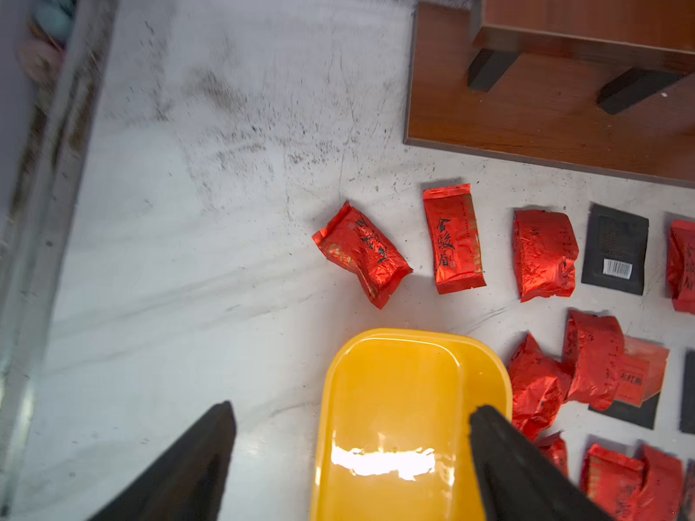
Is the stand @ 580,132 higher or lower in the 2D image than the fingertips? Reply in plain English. The stand @ 580,132 is higher in the 2D image.
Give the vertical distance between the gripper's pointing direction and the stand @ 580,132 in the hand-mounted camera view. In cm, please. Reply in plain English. Relative to where the jaws point in the wrist view, the stand @ 580,132 is 5.3 centimeters up.
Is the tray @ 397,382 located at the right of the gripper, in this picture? yes
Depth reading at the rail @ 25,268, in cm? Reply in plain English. The rail @ 25,268 has a depth from the camera of 29.6 centimeters.
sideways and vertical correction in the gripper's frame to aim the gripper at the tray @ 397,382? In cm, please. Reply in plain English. Aligning the claw with the tray @ 397,382 in the gripper's own frame takes 4.4 centimeters right and 16.3 centimeters down.
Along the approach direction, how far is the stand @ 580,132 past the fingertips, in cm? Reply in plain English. The forward offset of the stand @ 580,132 from the gripper's fingertips along the gripper's pointing direction is 29.8 centimeters.
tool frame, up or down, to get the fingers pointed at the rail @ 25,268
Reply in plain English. In gripper coordinates, pointing straight at the rail @ 25,268 requires the gripper to move down.
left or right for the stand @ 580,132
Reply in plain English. To center on the stand @ 580,132, the arm must translate right.
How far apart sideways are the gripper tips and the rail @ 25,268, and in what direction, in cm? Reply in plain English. I need to move sideways to line up with the rail @ 25,268, and the move is 33.3 centimeters left.
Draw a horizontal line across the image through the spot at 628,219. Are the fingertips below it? Yes.
